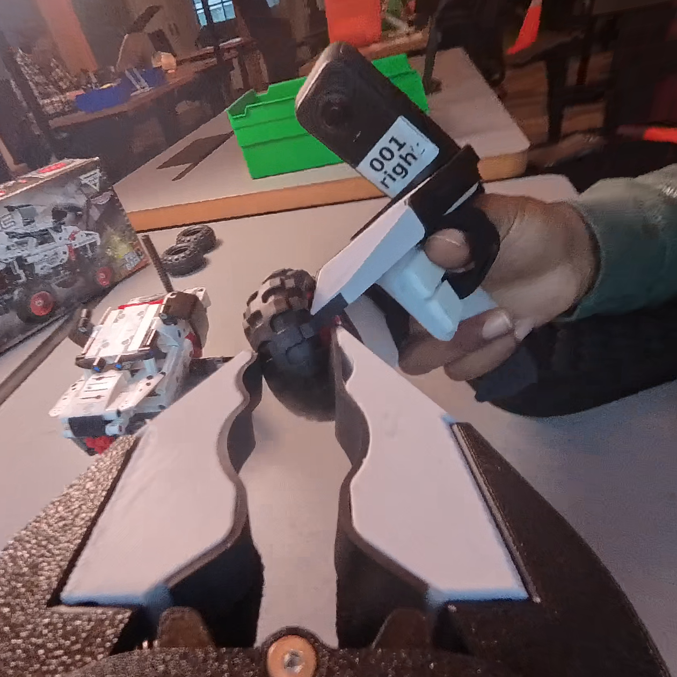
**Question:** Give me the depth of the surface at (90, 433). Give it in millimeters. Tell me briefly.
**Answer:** In camera coordinates, the surface at (90, 433) has a depth of 249 mm.

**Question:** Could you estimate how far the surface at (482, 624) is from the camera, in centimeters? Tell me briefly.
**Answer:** Relative to the camera, the surface at (482, 624) sits at a depth of 5.8 cm.

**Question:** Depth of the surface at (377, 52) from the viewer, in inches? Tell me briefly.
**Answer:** The surface at (377, 52) is at a depth of 104.3 in.

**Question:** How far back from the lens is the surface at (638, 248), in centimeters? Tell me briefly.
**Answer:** In this image, the depth of the surface at (638, 248) is roughly 26.8 cm.

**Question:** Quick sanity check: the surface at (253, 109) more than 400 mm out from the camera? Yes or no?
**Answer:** Yes.

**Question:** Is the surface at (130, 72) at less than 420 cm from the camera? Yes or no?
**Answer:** Yes.

